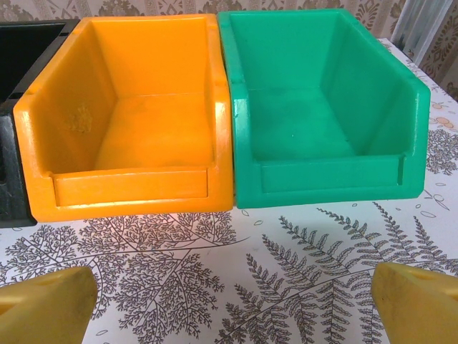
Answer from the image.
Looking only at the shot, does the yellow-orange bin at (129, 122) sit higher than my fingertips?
yes
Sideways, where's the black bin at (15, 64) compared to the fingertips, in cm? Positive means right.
-20.7
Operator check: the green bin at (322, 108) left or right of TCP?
right
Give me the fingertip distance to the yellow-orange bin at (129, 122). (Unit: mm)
218
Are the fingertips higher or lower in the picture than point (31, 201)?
lower
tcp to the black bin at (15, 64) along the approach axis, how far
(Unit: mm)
216
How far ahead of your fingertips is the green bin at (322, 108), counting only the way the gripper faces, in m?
0.213
